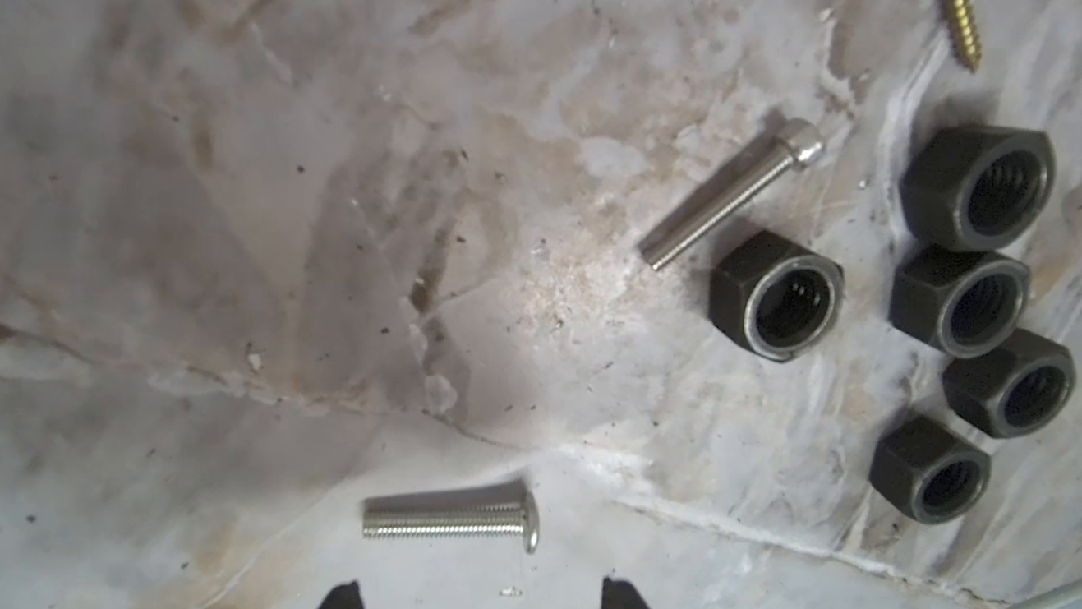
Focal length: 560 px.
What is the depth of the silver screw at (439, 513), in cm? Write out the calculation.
True size ≈ 3.7 cm
Edges: (372, 507), (539, 523)
Size in the image = √((539 - 372)² + (523 - 507)²) = 168 px
Distance from the camera = focal length · true size / size in the image = 560 · 3.7 / 168 = 12.3 cm
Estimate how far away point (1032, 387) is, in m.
0.127
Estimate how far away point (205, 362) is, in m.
0.104
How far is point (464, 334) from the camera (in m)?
0.110
